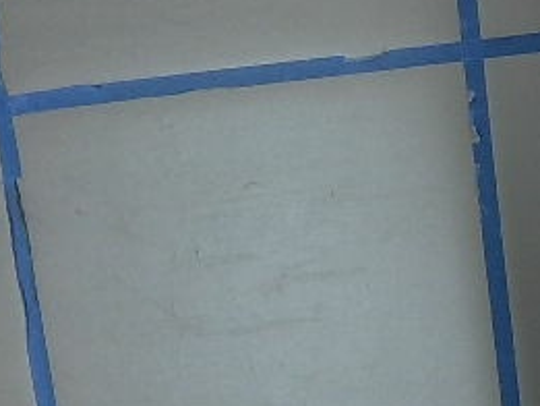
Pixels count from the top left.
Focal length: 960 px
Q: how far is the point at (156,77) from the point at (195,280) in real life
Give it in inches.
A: Just about 4.2 in.
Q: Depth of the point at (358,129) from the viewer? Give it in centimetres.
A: Close to 48.7 cm.
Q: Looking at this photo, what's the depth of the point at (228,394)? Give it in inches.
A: The depth is 20.7 in.
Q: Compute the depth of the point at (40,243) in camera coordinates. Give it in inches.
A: Maybe 20.8 in.
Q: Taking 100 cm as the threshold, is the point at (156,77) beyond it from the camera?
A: no
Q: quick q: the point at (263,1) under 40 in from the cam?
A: yes
